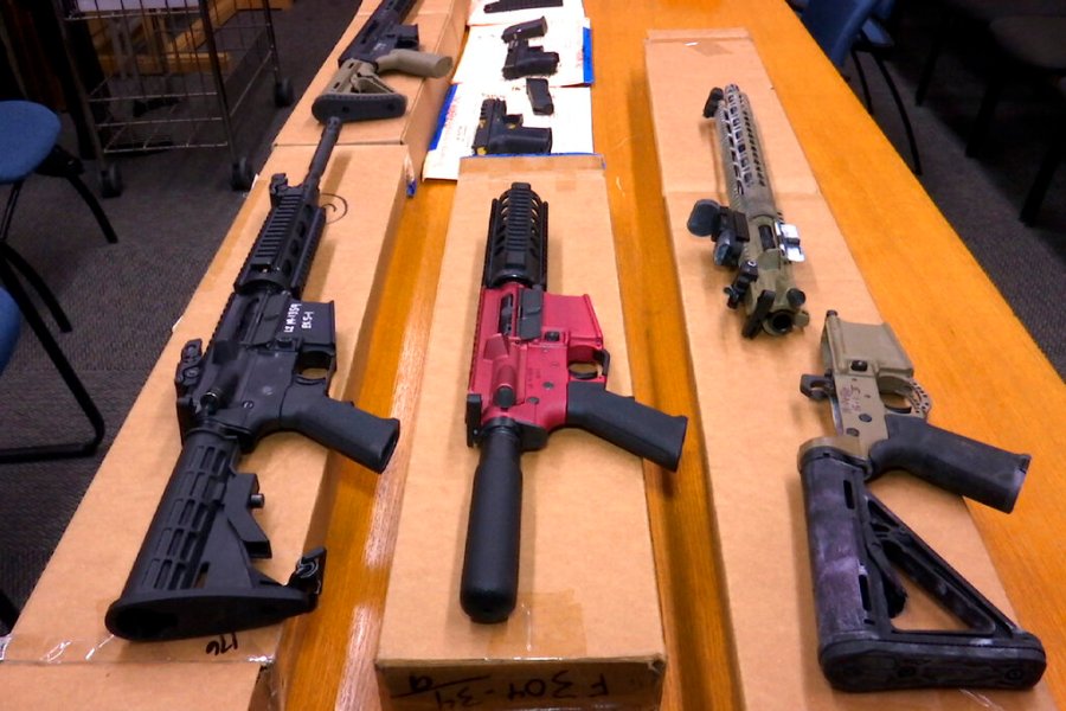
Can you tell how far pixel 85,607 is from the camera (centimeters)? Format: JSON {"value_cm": 99}
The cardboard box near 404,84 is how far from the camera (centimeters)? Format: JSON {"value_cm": 171}
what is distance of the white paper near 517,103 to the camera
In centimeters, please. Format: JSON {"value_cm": 176}
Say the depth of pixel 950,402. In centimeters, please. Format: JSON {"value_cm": 122}
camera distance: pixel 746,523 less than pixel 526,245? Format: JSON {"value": true}
